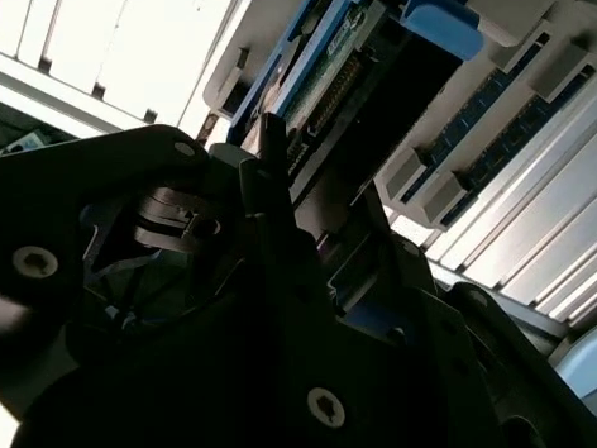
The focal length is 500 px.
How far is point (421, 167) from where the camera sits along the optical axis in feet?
1.123

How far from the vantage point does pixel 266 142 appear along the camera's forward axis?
13.5cm

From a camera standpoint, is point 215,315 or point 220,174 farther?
point 220,174

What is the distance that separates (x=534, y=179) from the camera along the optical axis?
0.383 m

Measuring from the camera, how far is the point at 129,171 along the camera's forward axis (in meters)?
0.096

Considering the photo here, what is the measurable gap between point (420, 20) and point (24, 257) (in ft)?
0.313

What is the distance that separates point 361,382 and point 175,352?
1.12 inches

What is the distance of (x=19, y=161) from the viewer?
82 mm

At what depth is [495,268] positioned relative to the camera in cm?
43.0

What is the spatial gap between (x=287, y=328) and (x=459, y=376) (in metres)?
0.031

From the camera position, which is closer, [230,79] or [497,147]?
[230,79]

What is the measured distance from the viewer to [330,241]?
0.461 feet

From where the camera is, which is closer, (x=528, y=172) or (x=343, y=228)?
(x=343, y=228)

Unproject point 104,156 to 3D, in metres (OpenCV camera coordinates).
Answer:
(-0.038, -0.013, 0.095)

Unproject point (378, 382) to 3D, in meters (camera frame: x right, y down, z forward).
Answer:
(0.013, 0.025, 0.081)

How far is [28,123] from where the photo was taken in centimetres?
123.1

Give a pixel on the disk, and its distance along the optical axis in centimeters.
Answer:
(367,52), 12.8 centimeters

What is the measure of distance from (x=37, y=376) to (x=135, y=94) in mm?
309
